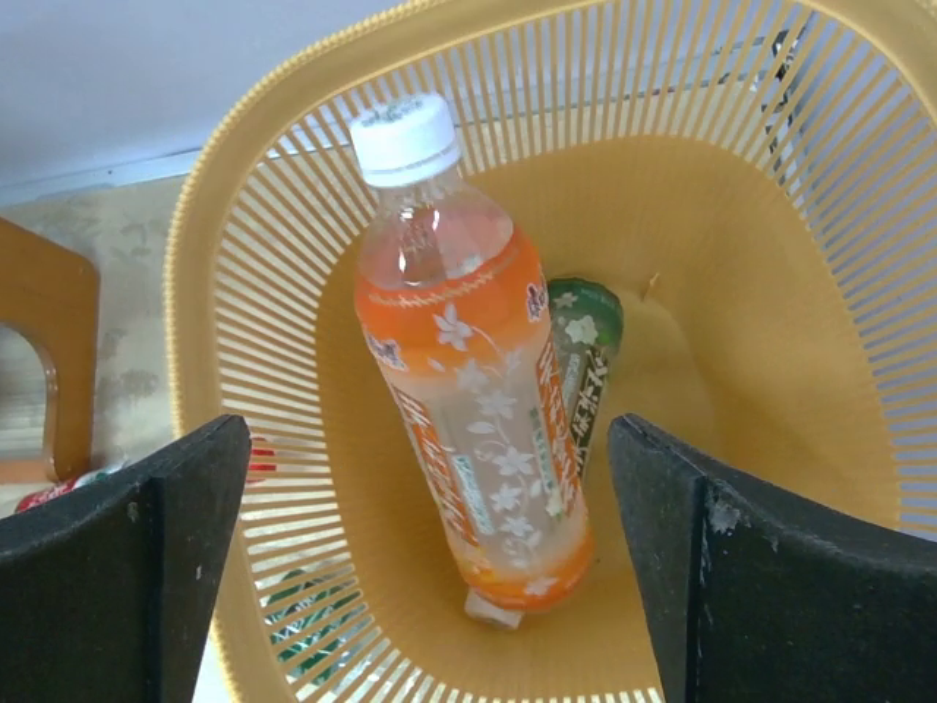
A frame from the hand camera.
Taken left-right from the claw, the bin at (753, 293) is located 17.0cm to the right.
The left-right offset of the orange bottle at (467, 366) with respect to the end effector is 1.2cm to the right.
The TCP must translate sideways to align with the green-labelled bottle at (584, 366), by 9.2cm to the right.
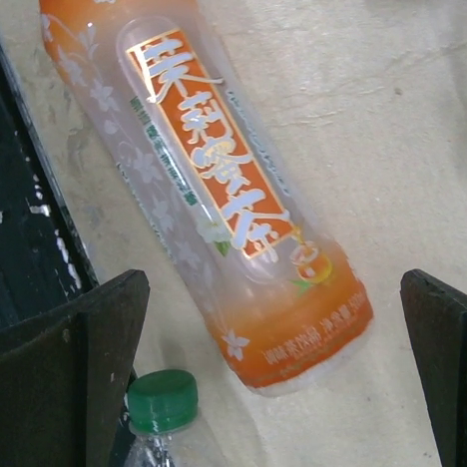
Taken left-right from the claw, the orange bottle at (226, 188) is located 1.7cm to the left.
